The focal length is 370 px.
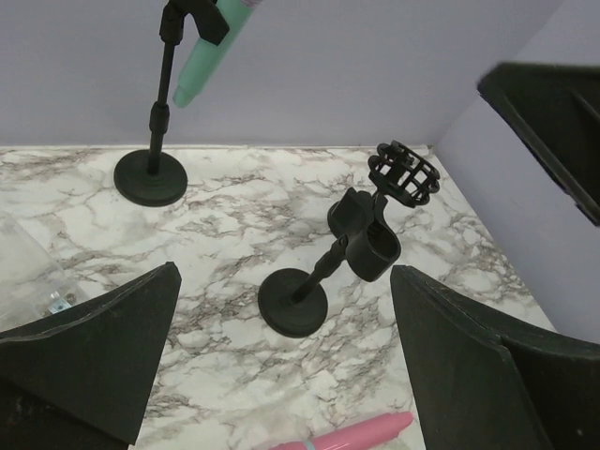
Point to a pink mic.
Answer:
(356, 436)

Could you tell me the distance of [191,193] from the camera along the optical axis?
23.85 inches

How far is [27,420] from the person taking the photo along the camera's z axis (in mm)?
67

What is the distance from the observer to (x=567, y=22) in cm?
72.5

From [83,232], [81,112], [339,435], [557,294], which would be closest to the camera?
[339,435]

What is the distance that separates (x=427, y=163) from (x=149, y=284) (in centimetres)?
47.5

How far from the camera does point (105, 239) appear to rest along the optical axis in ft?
1.66

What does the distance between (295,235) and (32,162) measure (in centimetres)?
41.2

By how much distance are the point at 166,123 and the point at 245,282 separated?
9.92 inches

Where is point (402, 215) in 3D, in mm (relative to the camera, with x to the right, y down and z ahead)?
(214, -31, 787)

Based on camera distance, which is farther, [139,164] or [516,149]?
[516,149]

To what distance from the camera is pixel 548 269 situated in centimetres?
80.4

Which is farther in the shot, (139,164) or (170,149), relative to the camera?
(170,149)

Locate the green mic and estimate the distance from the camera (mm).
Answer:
(211, 52), 397 mm

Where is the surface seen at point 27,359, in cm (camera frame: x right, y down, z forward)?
(-5.1, 2.4, 6.7)

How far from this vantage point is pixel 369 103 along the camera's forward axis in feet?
2.52

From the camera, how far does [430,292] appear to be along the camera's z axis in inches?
4.30

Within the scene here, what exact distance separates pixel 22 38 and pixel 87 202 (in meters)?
0.21

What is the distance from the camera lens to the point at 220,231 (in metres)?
0.59
